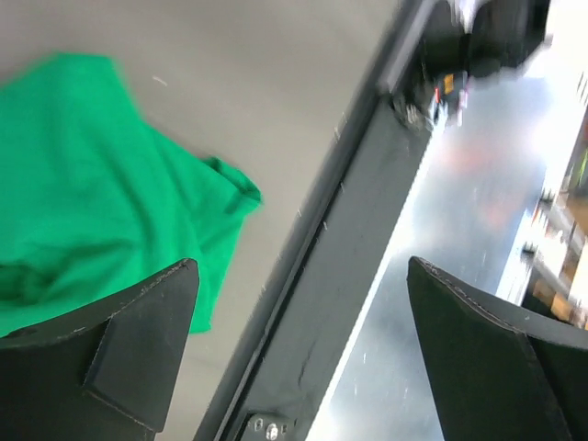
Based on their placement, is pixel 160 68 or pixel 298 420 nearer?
pixel 160 68

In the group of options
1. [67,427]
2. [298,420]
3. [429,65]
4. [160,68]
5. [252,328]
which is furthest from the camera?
[429,65]

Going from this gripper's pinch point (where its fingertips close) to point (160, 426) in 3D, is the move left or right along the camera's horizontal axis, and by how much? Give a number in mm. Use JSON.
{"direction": "left", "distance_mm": 45}

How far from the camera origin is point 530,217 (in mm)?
764

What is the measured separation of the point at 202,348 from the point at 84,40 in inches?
11.46

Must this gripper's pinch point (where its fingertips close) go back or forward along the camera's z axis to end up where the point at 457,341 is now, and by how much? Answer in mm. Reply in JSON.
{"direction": "back", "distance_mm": 49}

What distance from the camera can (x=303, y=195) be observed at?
0.415 metres

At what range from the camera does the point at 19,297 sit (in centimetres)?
25.5

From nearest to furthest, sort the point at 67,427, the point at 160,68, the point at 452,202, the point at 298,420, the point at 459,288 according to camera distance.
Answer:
the point at 67,427 → the point at 459,288 → the point at 160,68 → the point at 298,420 → the point at 452,202

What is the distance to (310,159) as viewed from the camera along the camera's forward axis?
1.359ft

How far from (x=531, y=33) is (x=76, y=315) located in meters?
0.478

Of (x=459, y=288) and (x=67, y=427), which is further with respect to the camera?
(x=459, y=288)

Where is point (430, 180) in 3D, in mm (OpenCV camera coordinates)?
(200, -62, 544)

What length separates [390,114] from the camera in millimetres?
476

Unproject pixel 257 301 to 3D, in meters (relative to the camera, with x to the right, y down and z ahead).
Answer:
(-0.045, 0.089, 0.395)

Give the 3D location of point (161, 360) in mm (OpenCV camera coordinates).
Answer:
(-43, 44, 111)

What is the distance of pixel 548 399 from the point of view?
0.207ft

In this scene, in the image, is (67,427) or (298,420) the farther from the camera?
(298,420)

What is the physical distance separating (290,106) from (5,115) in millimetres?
248

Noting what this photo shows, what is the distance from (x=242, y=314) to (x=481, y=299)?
0.319 metres

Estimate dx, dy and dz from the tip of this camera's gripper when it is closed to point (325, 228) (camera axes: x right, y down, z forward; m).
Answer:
(0.032, -0.010, 0.288)

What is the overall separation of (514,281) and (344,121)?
0.565 meters

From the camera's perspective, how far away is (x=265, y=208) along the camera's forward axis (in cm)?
38.6

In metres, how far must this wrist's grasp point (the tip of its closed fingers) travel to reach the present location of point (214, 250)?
0.204

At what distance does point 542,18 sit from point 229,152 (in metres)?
0.361

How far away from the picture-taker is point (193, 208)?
321 millimetres

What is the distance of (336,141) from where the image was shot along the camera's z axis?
435 mm
